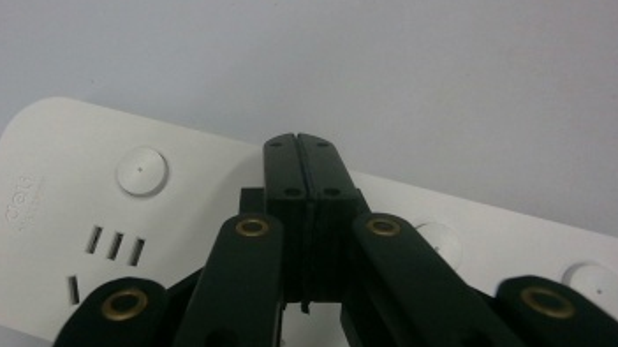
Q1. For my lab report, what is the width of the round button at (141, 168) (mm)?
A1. 14 mm

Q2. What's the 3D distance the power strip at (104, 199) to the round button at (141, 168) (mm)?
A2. 14 mm

